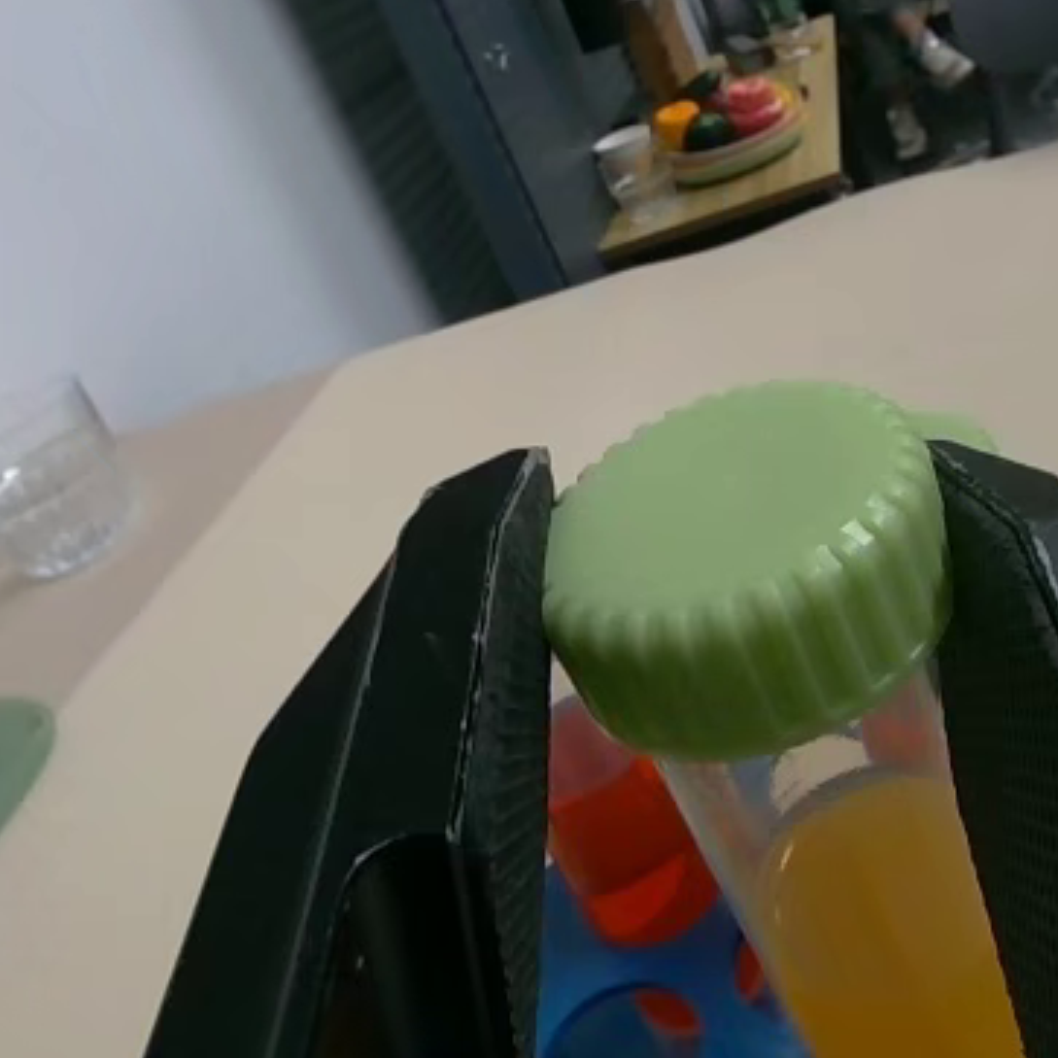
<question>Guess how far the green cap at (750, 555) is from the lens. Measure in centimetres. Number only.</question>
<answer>7.8</answer>
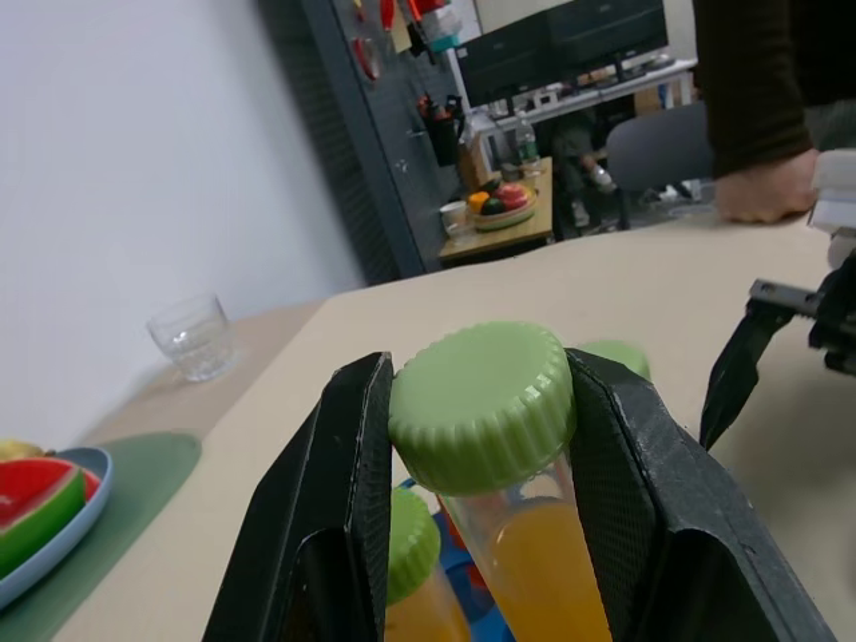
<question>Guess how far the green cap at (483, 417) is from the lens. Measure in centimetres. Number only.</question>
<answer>7.6</answer>
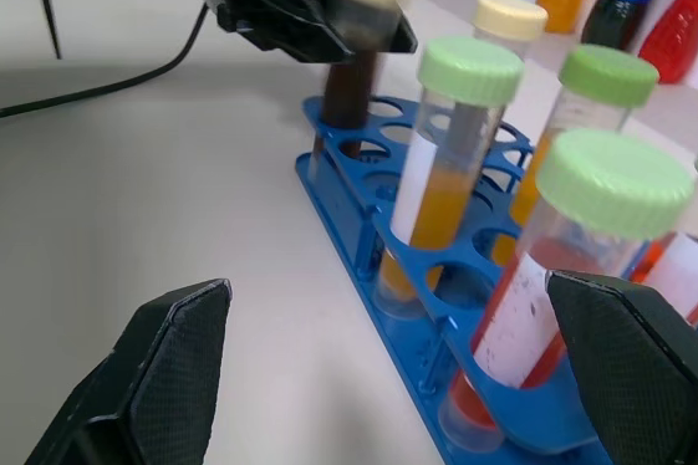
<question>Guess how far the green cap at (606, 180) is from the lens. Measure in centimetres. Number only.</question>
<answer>10.9</answer>
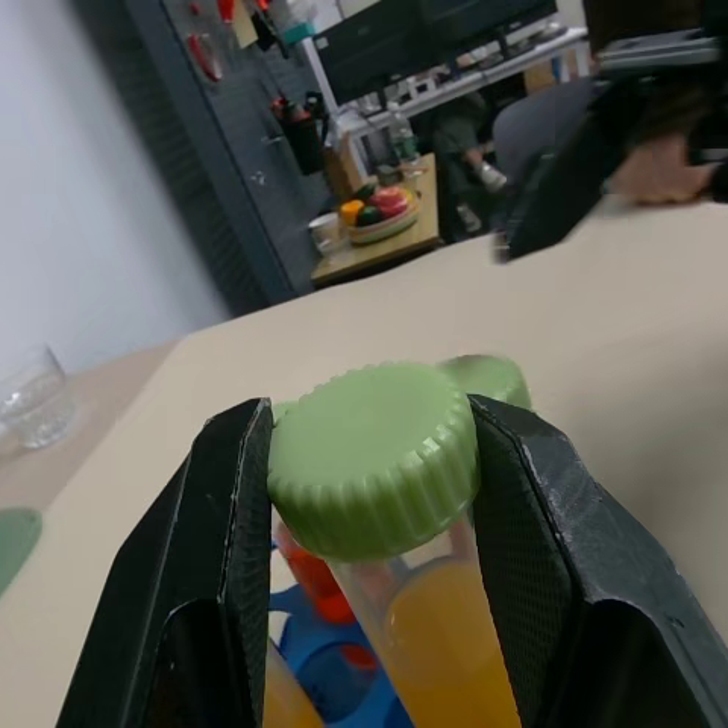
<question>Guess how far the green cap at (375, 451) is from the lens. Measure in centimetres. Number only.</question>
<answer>8.0</answer>
